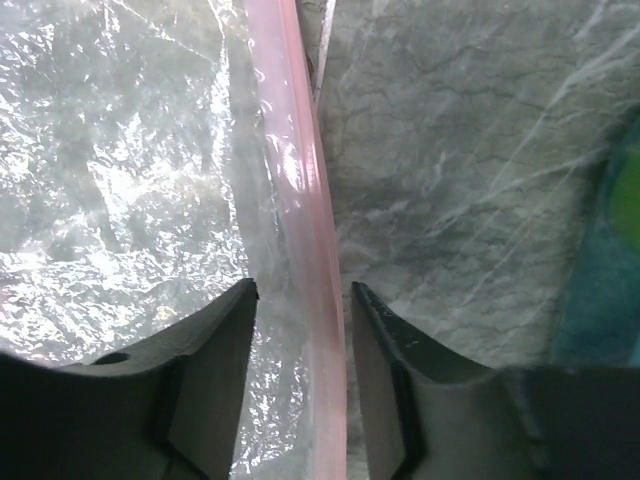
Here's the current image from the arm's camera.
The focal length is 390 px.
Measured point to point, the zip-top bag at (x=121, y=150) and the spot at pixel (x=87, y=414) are 133 mm apart.
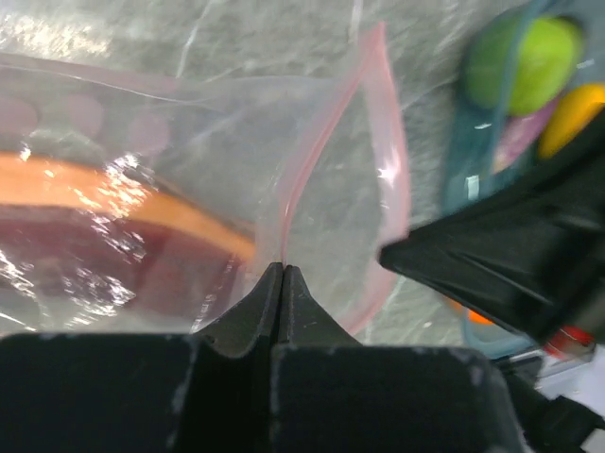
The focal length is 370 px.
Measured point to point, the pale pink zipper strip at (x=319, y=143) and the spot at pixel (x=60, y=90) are 182 mm apart.
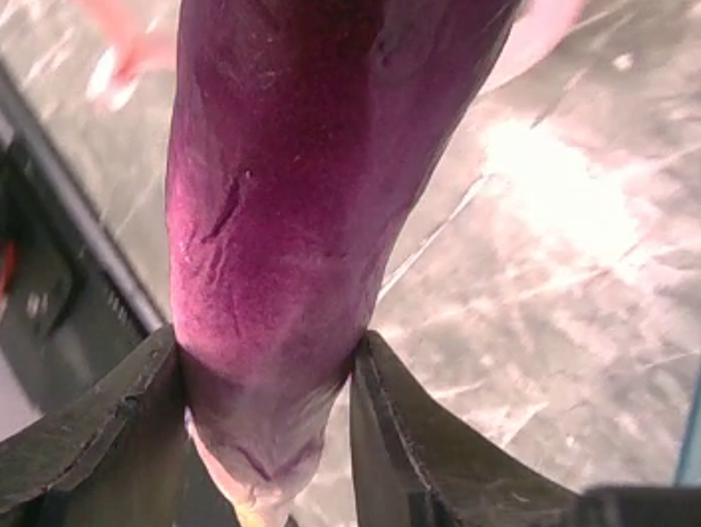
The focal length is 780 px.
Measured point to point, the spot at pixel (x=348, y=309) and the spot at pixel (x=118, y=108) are 353 mm apart.
